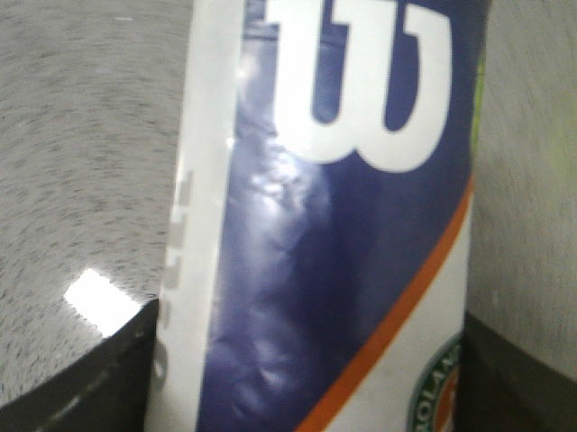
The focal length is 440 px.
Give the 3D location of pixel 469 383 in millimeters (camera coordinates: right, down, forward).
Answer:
(35, 34, 85)

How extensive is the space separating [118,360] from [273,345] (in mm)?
34

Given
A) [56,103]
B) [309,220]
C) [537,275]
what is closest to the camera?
[309,220]

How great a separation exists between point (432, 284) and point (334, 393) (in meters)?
0.02

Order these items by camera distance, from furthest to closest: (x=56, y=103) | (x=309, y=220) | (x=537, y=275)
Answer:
1. (x=56, y=103)
2. (x=537, y=275)
3. (x=309, y=220)

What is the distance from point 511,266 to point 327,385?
0.747 feet

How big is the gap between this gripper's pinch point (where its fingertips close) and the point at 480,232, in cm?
18.7

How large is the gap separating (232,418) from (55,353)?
229mm

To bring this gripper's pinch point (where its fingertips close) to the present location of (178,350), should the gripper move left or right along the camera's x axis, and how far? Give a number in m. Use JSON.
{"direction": "left", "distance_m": 0.021}

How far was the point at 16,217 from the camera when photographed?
276 millimetres

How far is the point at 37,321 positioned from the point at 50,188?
8.1 centimetres

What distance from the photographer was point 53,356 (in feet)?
0.84

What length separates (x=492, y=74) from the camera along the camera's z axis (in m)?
0.29

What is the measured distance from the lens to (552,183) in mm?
271

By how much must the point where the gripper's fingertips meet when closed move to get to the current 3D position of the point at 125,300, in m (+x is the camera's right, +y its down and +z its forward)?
(-0.097, 0.024, 0.146)

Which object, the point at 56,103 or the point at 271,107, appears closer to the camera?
the point at 271,107

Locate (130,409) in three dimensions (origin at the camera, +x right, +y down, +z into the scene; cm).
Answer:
(-3.0, 3.9, 8.6)

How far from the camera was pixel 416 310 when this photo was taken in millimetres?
73

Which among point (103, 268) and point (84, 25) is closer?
point (103, 268)

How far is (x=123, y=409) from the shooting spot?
8.4 cm

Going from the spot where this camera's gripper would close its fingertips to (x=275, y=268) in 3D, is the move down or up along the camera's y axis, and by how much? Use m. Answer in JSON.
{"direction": "up", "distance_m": 0.022}

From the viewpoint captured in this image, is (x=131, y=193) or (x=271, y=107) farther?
(x=131, y=193)

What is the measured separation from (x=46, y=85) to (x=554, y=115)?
329 millimetres

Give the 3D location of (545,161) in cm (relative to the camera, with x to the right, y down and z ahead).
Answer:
(15.9, -2.7, 27.4)

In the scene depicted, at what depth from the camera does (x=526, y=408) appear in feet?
0.21

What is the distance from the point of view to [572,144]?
27.6 cm

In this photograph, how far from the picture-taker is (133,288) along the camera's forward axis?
26.3 cm
